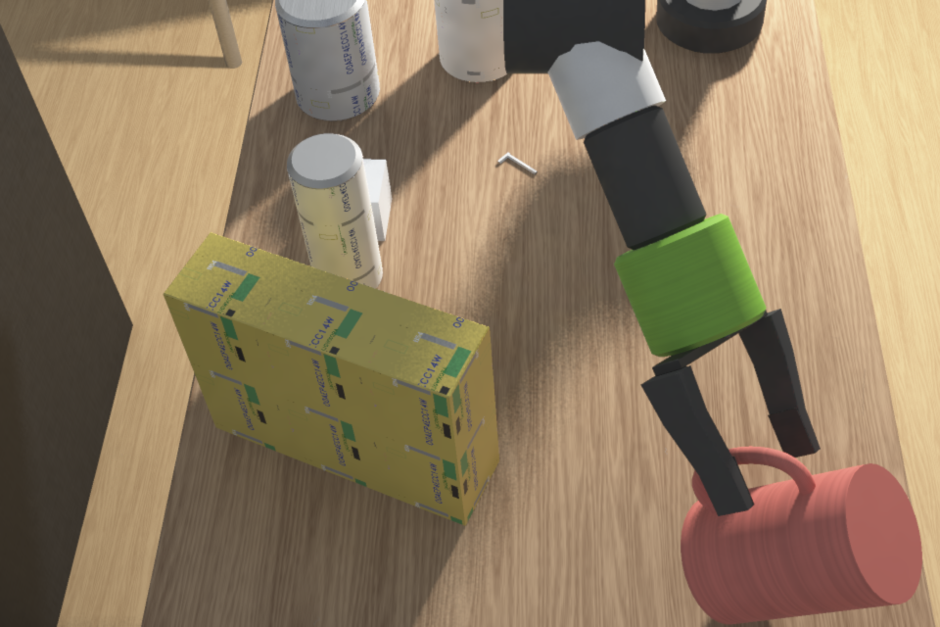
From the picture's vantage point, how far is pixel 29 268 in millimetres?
1463

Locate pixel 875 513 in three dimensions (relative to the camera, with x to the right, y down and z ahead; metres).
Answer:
(0.227, 0.112, 0.712)

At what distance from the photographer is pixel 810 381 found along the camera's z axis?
90.7 centimetres

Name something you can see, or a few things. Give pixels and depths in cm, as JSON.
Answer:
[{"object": "can", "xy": [330, 56], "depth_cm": 103.7}, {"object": "mug", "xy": [803, 544], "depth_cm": 70.6}]

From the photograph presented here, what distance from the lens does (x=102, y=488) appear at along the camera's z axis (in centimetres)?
165.3

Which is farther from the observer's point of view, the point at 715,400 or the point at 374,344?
the point at 715,400

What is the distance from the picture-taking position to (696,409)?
699 millimetres

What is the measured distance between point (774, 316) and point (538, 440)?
19.8 cm

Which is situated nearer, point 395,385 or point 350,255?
point 395,385

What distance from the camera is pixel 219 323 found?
78.7 cm

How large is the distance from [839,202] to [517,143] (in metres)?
0.266

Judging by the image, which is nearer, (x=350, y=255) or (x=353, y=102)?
(x=350, y=255)

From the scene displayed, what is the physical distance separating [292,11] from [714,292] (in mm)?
475

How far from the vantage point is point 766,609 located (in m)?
0.741

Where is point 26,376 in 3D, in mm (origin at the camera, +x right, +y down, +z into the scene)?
(-506, 72, 1453)

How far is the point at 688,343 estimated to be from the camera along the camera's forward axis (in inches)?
28.25

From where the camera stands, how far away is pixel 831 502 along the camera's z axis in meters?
0.701

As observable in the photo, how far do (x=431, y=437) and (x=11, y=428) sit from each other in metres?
0.800
